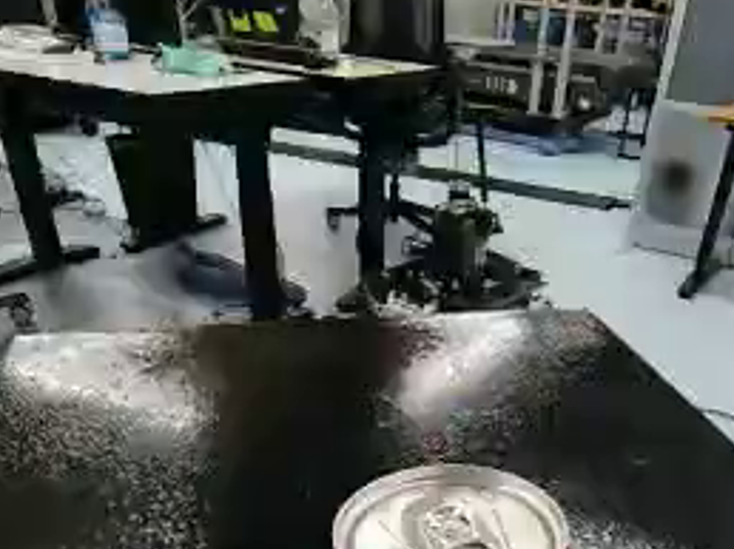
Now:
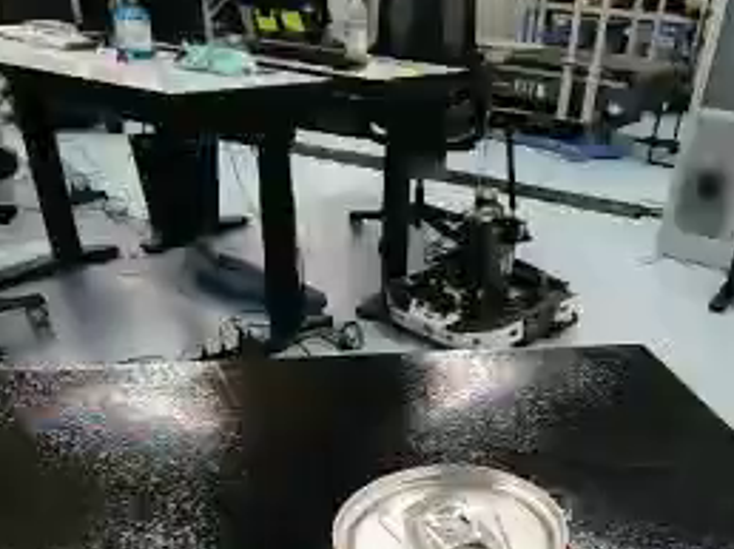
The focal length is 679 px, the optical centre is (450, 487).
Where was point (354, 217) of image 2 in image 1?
[331, 213]
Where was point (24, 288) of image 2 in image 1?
[7, 288]
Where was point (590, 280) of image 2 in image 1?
[561, 269]
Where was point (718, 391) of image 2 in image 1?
[686, 373]
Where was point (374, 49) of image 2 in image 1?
[346, 49]
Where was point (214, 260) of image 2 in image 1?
[194, 258]
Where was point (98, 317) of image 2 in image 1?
[81, 315]
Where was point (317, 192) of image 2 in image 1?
[294, 189]
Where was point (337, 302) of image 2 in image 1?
[316, 296]
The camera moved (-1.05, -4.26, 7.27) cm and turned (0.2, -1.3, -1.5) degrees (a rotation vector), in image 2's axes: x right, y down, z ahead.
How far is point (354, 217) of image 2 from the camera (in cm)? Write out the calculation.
Match in image 1: (331, 213)
Lens distortion: small
Without the rotation = (331, 213) rotated by (-0.2, 1.3, 1.5) degrees = (354, 214)
Parallax in y = 214 − 217 = -3 px, too small to triangulate
Depth ≈ 343.4 cm
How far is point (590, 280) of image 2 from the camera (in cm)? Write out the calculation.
Match in image 1: (561, 269)
Lens distortion: small
Without the rotation = (561, 269) rotated by (-0.2, 1.3, 1.5) degrees = (582, 274)
Parallax in x = 582 − 590 = -8 px, too small to triangulate
Depth ≈ 305.7 cm
